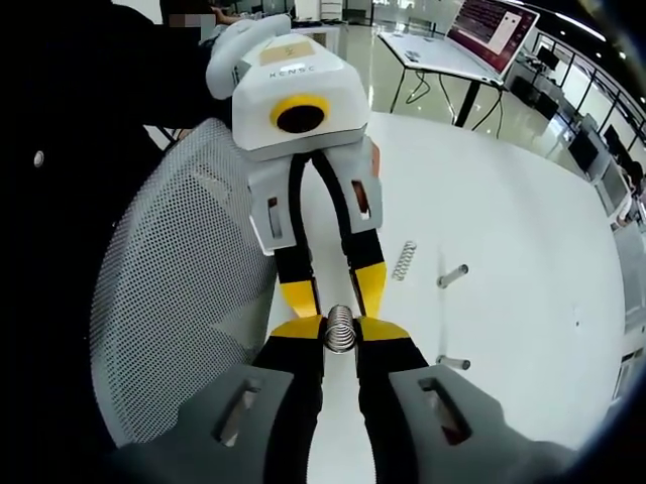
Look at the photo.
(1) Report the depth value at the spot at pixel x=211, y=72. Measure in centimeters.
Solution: About 7.6 centimeters.
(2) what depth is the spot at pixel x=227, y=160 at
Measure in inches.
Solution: It's roughly 8.6 inches from the lens.
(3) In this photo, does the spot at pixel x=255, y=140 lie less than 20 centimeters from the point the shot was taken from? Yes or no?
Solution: yes
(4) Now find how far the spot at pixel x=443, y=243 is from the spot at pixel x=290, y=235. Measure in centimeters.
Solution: About 24.7 centimeters apart.
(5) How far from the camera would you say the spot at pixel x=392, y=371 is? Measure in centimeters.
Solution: 6.2 centimeters from the camera.
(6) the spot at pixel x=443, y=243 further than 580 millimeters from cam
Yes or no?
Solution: no
